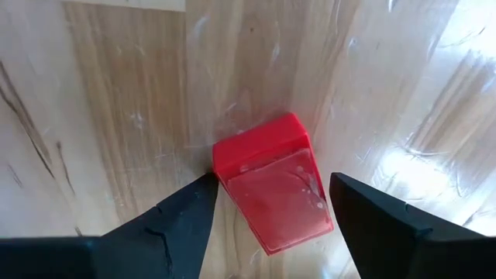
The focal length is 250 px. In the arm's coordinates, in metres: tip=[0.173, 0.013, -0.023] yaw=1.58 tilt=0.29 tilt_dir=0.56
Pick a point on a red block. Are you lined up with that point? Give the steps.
Red block: pixel (266, 170)
Where the gripper would land: (277, 182)
Gap right in the image ~ -0.008 m
Gap up in the image ~ 0.021 m
Image right, in the arm's axes = (cos(yaw), sin(yaw)) = (cos(1.58), sin(1.58)) = (-0.009, 1.000)
Image up, in the arm's axes = (-sin(yaw), cos(yaw)) = (-1.000, -0.009)
Move = gap right * image right + gap up * image up = -0.008 * (-0.009, 1.000) + 0.021 * (-1.000, -0.009) = (-0.021, -0.008) m
New position = tip + move = (0.173, 0.013) + (-0.021, -0.008) = (0.152, 0.005) m
Distance to move = sqrt((-0.021)**2 + (-0.008)**2) = 0.022 m
Lined up (within 0.02 m)? 0.022 >= 0.02, so no
